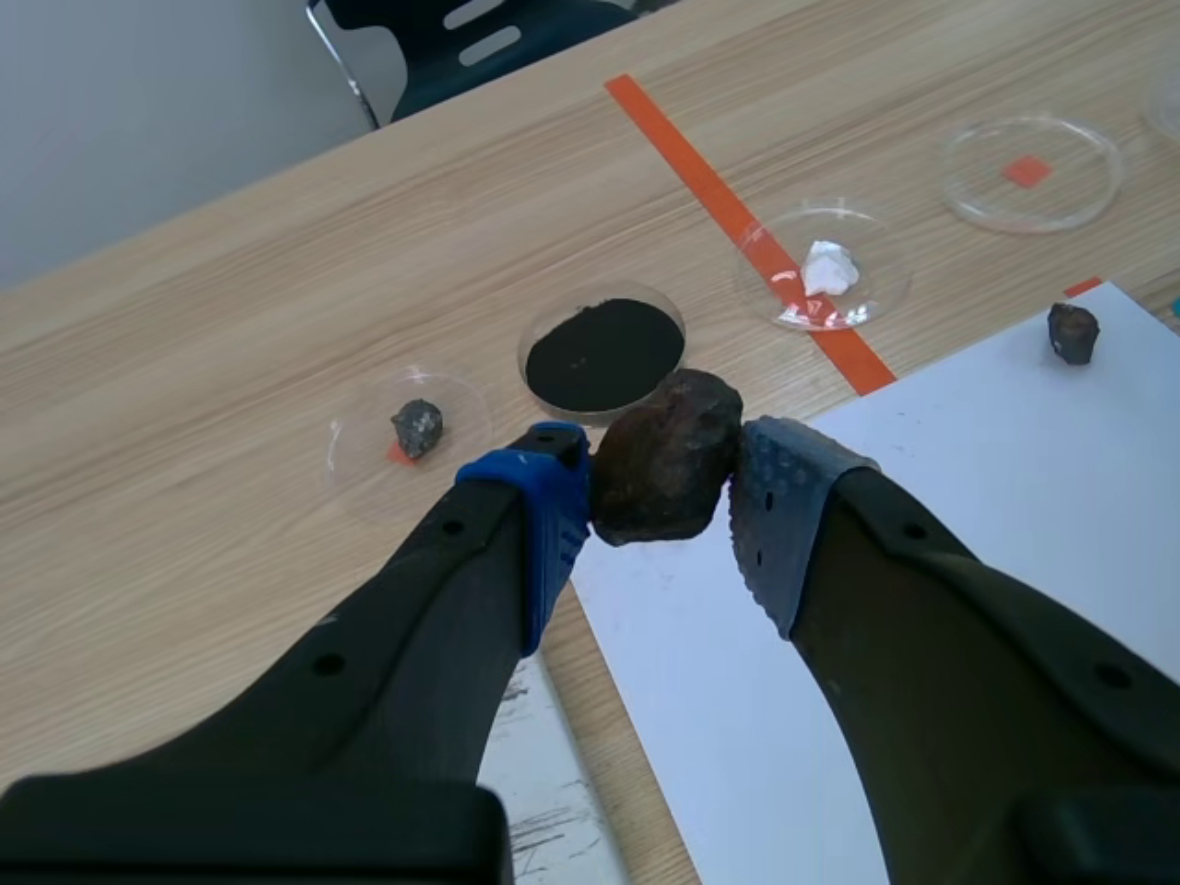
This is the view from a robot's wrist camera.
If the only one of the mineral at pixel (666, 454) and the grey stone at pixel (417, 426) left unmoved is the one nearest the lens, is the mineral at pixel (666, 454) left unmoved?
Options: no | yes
yes
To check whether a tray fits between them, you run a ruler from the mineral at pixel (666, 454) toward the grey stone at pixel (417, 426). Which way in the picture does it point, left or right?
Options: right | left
left
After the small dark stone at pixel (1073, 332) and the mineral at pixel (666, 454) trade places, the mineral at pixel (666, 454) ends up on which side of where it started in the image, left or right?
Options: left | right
right
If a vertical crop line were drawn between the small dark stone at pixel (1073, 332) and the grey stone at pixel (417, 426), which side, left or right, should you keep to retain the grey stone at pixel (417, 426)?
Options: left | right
left
